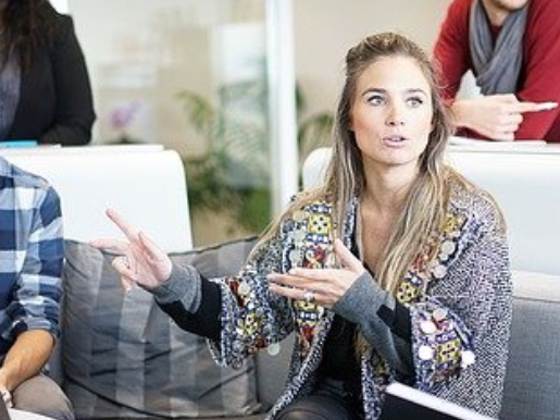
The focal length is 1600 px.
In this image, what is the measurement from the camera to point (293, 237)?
2.87 metres

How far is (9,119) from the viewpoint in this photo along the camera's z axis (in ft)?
14.8

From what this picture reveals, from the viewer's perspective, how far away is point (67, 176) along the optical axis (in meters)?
3.81

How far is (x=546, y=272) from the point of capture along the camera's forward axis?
3.12 meters

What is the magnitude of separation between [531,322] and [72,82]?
2083 mm

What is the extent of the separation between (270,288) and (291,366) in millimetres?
160

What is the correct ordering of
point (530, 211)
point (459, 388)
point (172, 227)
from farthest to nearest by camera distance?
point (172, 227) → point (530, 211) → point (459, 388)

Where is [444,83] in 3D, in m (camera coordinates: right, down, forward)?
(0.41, -0.31, 3.97)

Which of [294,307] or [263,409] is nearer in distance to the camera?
[294,307]

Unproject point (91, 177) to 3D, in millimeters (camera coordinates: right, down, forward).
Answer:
(-445, -77, 3833)

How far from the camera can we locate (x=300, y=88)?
30.1 feet

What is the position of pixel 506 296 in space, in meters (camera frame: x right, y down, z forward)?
(0.38, 0.14, 2.66)

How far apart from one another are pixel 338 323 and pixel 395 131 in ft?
1.14

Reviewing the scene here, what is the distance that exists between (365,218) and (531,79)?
1.14m

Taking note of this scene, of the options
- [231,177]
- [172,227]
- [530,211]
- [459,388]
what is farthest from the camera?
[231,177]

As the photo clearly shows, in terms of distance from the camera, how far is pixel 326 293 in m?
2.52

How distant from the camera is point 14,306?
3292mm

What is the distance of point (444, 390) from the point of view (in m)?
2.62

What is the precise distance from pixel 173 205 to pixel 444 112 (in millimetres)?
1260

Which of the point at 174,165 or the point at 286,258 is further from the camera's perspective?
the point at 174,165

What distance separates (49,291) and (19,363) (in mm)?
225

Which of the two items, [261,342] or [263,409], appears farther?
[263,409]

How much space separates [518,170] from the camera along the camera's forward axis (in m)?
3.18
